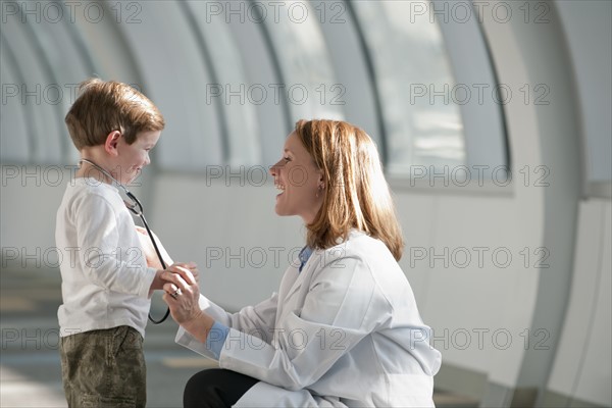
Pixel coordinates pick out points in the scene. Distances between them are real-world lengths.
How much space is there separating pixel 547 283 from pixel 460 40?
2.92 metres

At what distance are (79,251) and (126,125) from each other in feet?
1.57

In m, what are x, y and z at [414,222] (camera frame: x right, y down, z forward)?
(0.75, 0.13, 12.66)

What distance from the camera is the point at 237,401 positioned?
5.57 metres

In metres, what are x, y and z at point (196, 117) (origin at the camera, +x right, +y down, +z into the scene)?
(-1.25, -0.98, 20.82)

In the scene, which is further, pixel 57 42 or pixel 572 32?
pixel 57 42

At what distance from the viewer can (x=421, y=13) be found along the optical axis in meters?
14.1

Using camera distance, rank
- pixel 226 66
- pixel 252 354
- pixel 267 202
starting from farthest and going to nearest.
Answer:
pixel 226 66 > pixel 267 202 > pixel 252 354

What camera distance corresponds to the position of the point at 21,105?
36.1 m

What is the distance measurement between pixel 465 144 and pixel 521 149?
257 centimetres

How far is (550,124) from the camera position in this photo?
32.6 ft

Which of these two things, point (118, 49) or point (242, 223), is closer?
point (242, 223)

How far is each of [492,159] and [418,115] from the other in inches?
87.8

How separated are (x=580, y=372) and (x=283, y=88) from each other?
852cm

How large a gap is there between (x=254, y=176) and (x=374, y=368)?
1164 centimetres

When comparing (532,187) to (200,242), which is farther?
(200,242)

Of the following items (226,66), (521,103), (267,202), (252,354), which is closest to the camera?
(252,354)

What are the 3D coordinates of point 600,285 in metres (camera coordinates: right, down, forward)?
(1.58, 0.43, 9.78)

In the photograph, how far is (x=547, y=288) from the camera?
10.1m

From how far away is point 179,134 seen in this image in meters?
20.7

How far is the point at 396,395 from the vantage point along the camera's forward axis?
18.1 ft

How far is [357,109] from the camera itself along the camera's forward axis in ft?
50.9

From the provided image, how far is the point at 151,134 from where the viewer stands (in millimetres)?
6328
